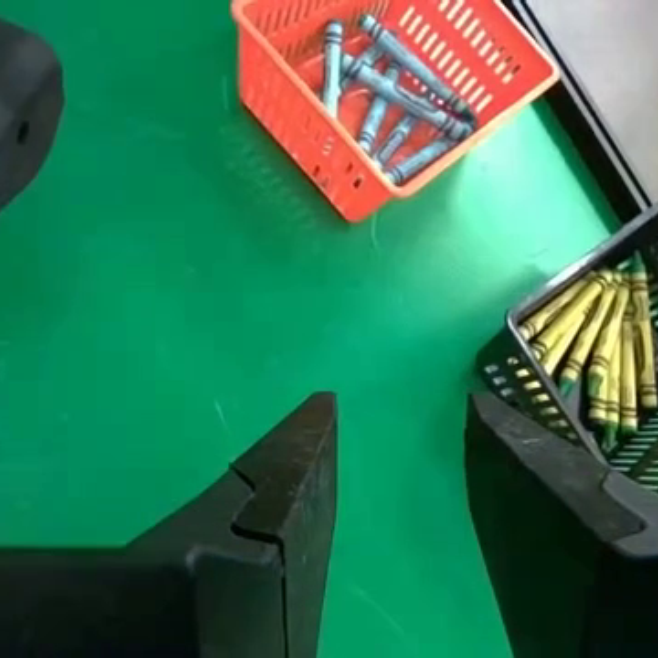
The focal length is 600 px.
end effector to the yellow-green crayon at (638,275) axial: 23.8 cm
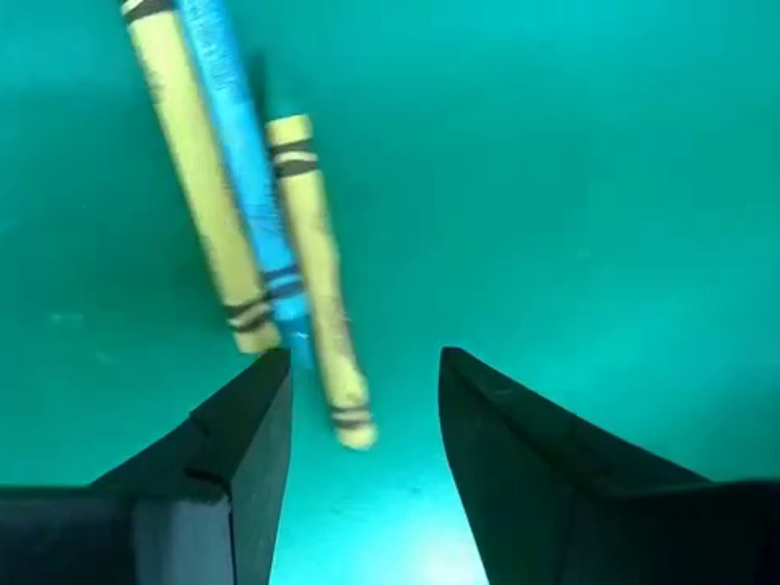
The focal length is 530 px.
end effector to the yellow-green crayon at (244,283) axial: 0.8 cm
